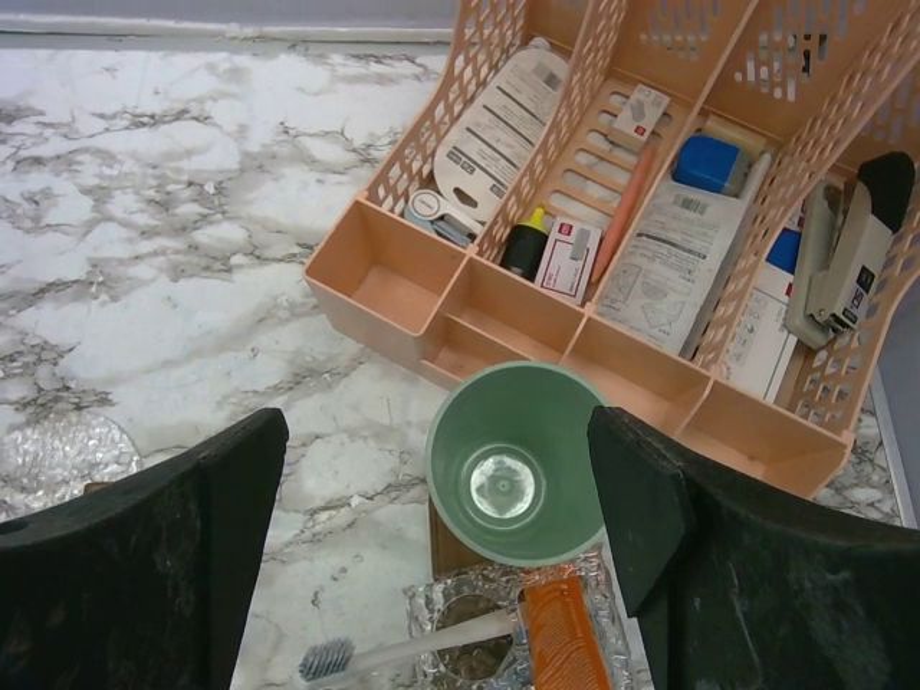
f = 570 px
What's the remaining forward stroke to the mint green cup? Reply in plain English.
Looks like 8.0cm.
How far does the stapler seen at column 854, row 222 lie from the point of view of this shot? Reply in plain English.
That's 38.6cm.
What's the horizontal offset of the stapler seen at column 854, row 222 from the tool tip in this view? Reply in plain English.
I'd say 28.1cm right.
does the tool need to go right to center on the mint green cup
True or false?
True
